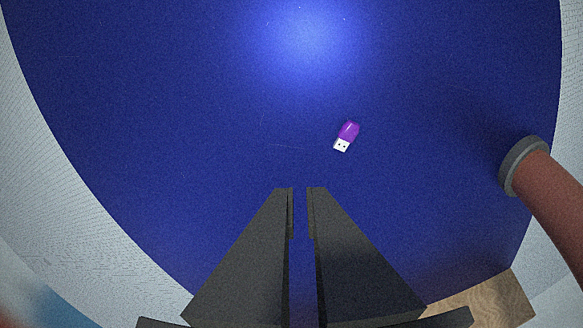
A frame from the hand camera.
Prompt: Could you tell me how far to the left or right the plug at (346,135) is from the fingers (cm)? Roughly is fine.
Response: 4 centimetres to the right

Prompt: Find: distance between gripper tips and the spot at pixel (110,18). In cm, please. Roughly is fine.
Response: 23 centimetres

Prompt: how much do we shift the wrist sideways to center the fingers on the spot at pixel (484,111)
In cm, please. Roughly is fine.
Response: 20 centimetres to the right

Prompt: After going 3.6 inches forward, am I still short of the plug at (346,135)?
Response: yes

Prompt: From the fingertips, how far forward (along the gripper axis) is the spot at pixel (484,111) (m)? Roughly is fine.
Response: 0.12 metres

